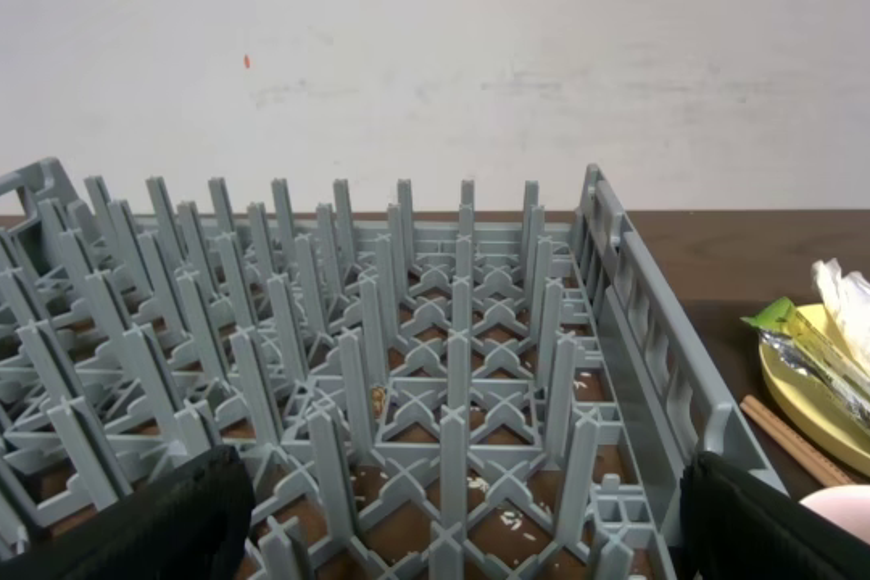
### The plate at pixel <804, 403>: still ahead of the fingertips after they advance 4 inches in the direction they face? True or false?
True

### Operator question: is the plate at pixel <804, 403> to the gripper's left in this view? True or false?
False

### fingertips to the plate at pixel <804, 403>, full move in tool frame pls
8.3 inches right, 5.3 inches down, 7.5 inches forward

